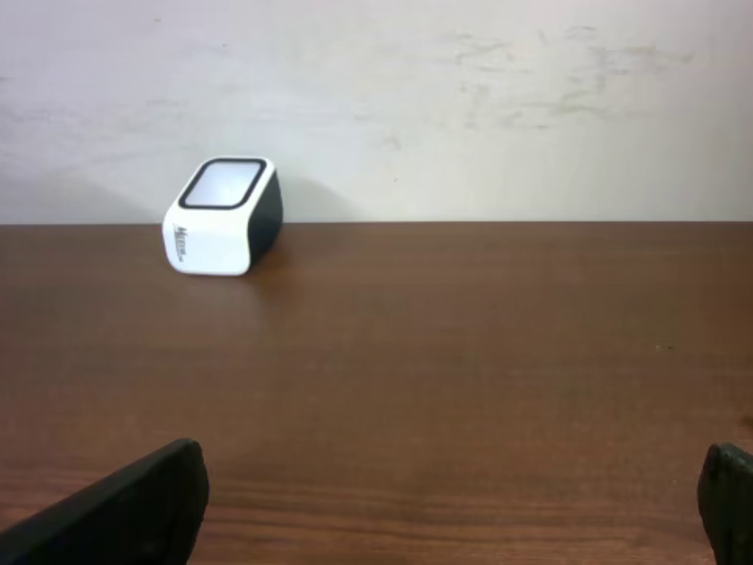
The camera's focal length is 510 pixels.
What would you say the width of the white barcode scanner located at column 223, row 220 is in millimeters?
About 118 millimetres, judging by the image.
